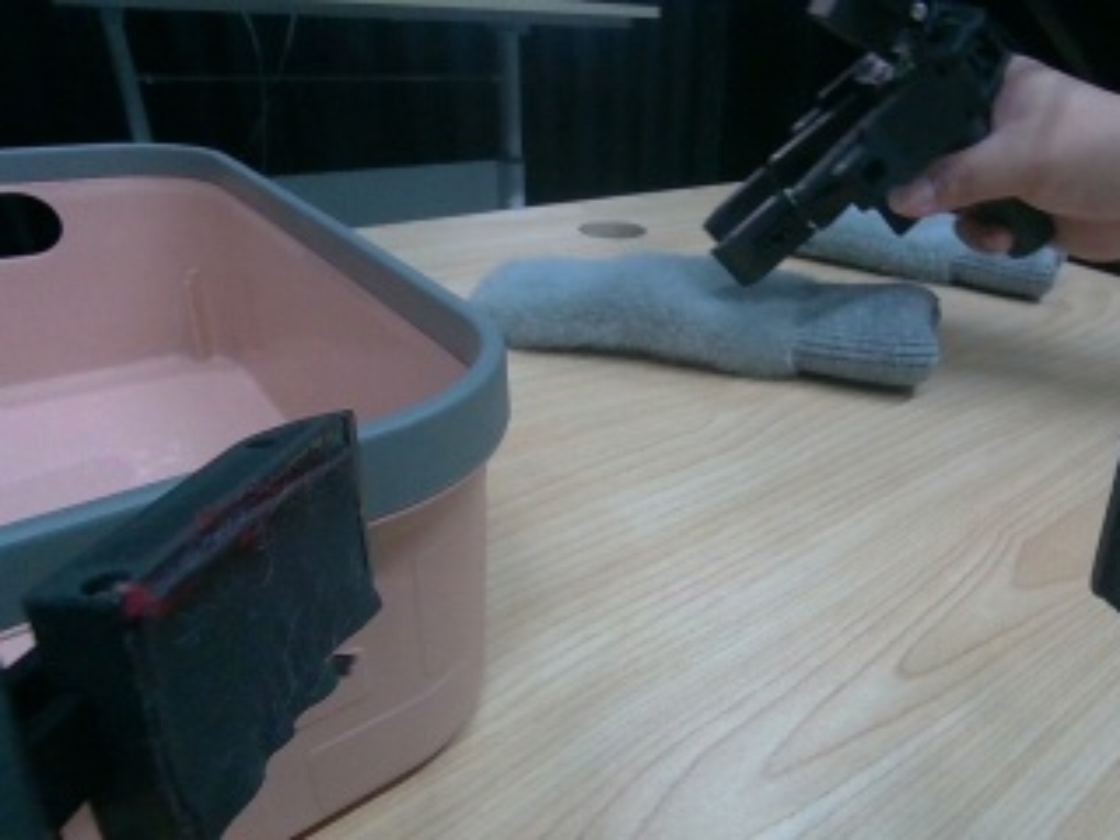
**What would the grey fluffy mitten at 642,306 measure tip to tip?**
~0.221 m.

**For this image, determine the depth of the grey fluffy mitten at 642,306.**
~0.348 m.

